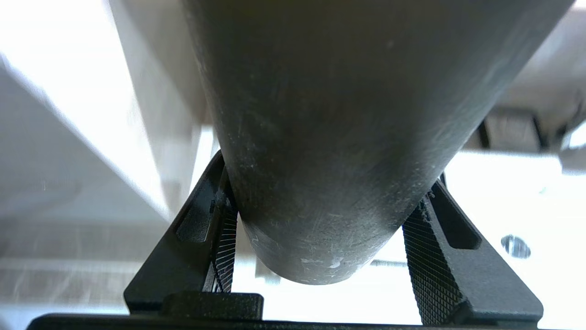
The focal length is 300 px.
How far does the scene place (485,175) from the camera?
48.3 cm

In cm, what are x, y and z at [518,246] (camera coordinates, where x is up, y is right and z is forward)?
(-13.7, 40.1, 52.2)

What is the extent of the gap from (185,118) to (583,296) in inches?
26.16

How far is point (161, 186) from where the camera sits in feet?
0.969

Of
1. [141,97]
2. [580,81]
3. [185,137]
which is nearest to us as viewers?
[141,97]

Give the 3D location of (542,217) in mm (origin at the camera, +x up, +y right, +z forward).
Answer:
(-83, 434, 509)

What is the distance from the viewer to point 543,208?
1.643 ft

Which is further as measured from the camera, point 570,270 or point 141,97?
point 570,270

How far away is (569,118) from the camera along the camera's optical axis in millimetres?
492

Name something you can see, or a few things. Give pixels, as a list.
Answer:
- cylinder (320, 137)

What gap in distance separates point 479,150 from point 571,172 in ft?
0.564

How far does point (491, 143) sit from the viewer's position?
0.470 metres

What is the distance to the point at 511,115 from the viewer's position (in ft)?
1.647

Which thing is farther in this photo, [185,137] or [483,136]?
[483,136]

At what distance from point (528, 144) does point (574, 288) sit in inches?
9.81

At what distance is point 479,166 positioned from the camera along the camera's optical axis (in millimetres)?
474

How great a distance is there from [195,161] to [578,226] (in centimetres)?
65.8

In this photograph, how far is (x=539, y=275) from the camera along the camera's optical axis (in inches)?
19.56
